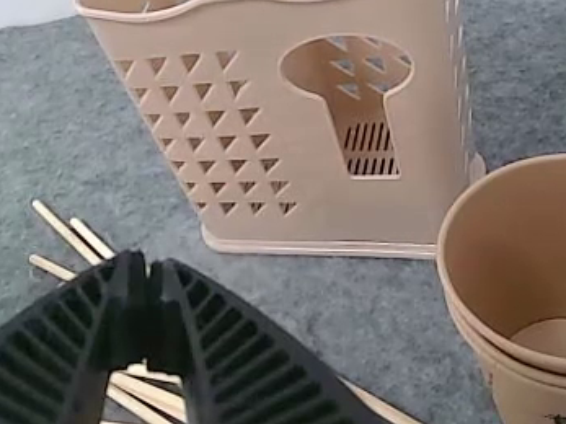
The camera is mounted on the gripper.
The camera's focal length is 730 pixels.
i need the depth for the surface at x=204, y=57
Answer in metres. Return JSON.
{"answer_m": 0.285}
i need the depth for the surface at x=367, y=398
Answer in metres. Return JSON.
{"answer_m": 0.317}
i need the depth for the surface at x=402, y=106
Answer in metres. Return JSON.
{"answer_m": 0.288}
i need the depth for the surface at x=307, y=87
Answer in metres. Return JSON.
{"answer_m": 0.359}
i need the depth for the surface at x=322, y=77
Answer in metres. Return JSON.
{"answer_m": 0.369}
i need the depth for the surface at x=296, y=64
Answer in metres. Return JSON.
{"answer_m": 0.305}
